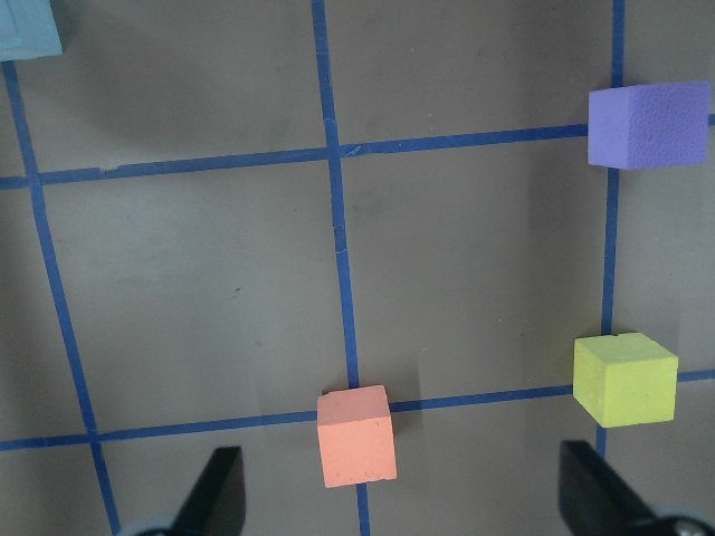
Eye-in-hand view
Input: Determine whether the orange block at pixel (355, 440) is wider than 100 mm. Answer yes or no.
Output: No
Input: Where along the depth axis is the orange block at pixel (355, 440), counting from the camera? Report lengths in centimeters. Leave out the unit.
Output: 42.9
